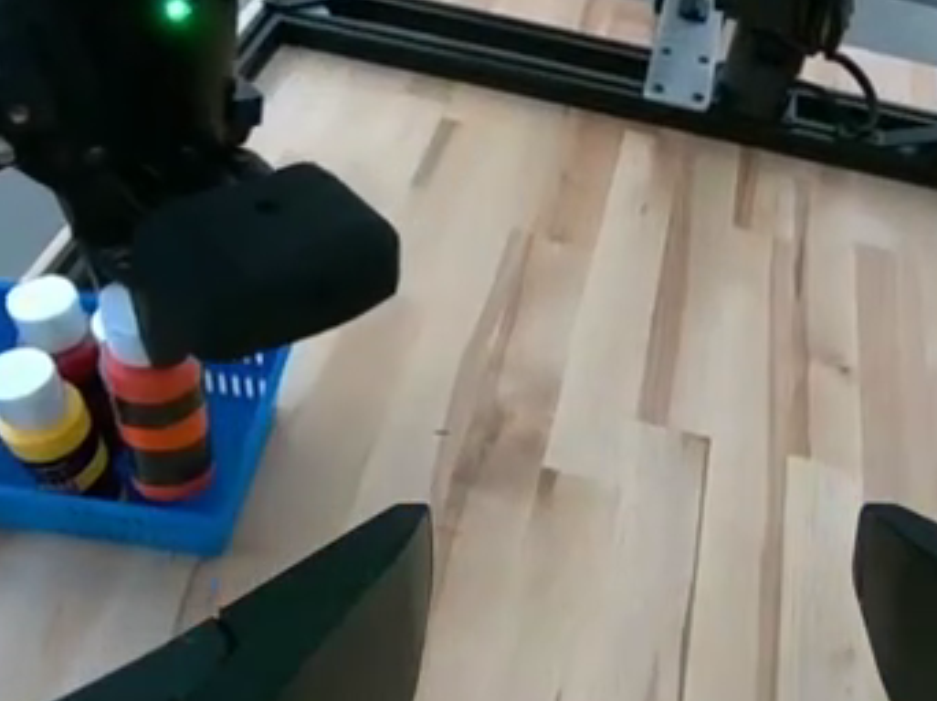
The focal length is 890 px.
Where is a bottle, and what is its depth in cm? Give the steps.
Position in the image: (157, 401)
Endpoints: (112, 401), (200, 378)
Size in pixels = √((200 - 112)² + (401 - 378)²) = 91 px
Real size ≈ 3.3 cm
Depth = focal length · real size / size in pixels = 890 · 3.3 / 91 = 32.3 cm
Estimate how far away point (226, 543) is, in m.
0.410
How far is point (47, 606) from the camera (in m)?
0.392
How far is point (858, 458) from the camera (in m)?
0.501
